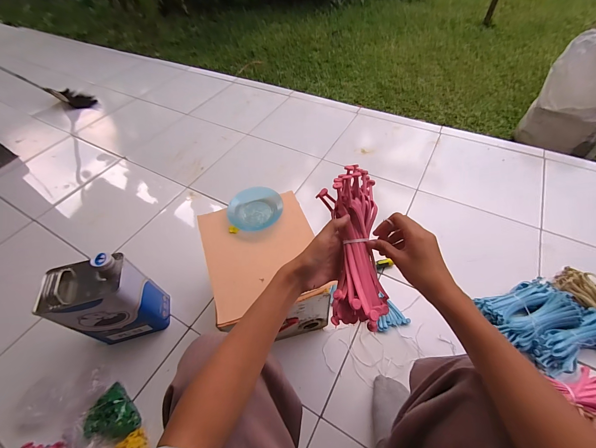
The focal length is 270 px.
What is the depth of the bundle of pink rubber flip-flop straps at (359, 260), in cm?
36.3
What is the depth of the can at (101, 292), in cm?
64.6
